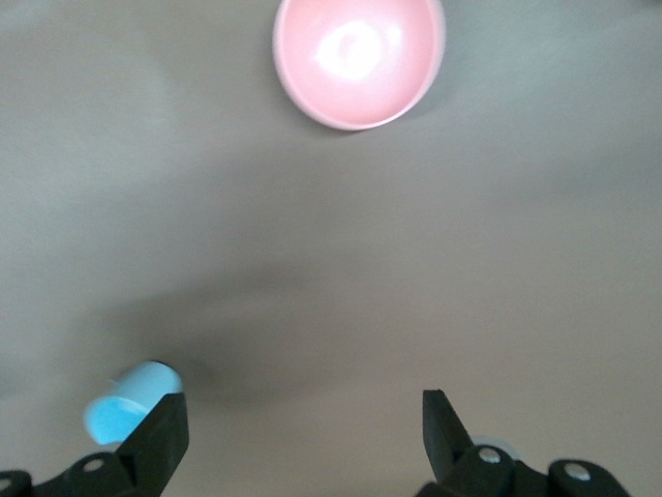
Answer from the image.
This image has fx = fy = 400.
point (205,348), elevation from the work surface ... 0.000m.
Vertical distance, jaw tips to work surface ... 0.281m.
